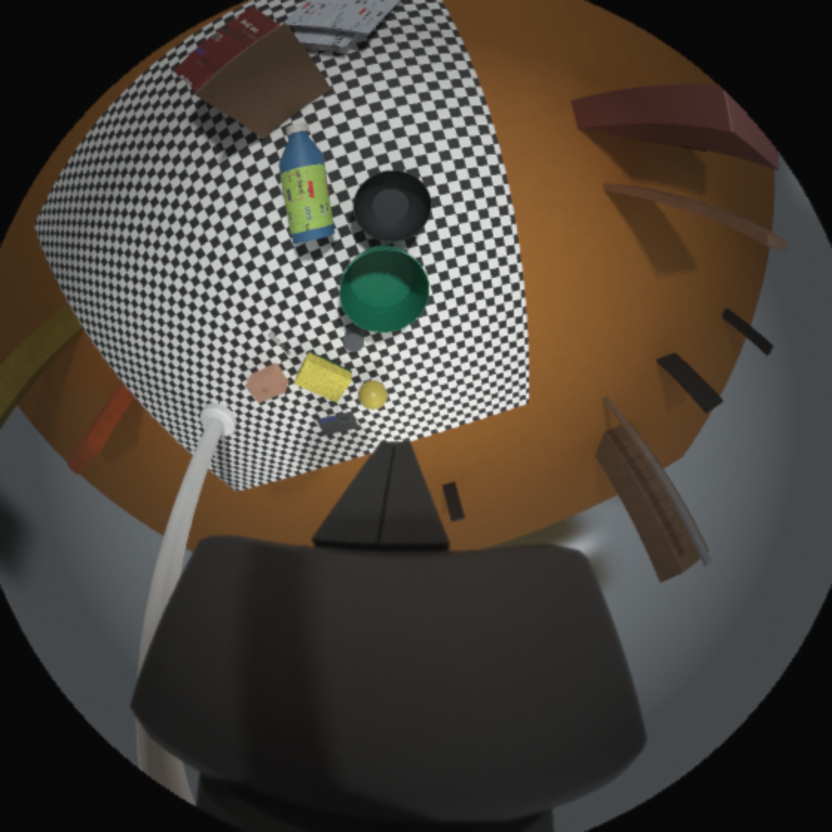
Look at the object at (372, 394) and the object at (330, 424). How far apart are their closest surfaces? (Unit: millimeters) 56
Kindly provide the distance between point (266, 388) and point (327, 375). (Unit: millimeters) 124
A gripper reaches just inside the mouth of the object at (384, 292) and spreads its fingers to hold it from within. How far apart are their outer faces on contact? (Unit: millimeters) 120
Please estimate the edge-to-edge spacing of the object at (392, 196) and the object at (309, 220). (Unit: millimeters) 31
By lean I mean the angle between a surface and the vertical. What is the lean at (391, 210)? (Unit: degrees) 90
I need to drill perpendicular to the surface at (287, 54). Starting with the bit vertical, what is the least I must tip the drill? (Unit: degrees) 65
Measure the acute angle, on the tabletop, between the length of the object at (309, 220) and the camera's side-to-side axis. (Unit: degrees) 86
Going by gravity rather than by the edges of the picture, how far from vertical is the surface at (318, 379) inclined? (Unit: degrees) 90
